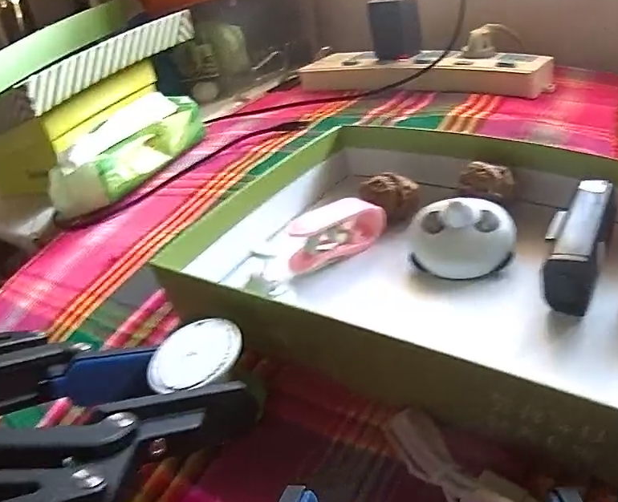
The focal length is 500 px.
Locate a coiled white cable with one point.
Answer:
(478, 489)

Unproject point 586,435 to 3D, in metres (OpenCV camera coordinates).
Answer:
(0.071, 0.046, 0.107)

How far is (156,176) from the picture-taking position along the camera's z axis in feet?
1.367

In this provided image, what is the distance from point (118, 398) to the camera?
0.546 ft

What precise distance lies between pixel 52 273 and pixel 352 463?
0.287m

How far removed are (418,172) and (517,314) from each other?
0.121 metres

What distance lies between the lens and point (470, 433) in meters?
0.139

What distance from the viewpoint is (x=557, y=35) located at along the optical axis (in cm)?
49.0

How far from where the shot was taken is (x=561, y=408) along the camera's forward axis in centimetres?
10.8

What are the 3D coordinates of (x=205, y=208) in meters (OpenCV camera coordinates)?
(-0.070, -0.030, 0.333)

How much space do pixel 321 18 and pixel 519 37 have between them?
0.282 meters

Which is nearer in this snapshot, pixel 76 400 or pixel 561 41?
pixel 76 400

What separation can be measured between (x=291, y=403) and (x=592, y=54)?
0.523 metres

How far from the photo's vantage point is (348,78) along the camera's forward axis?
19.55 inches

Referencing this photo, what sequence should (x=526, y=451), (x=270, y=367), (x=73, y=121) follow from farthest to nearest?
(x=73, y=121), (x=270, y=367), (x=526, y=451)

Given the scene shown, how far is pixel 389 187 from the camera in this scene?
0.238 metres

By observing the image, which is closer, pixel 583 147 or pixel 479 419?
pixel 479 419

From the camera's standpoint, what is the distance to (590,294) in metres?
0.162
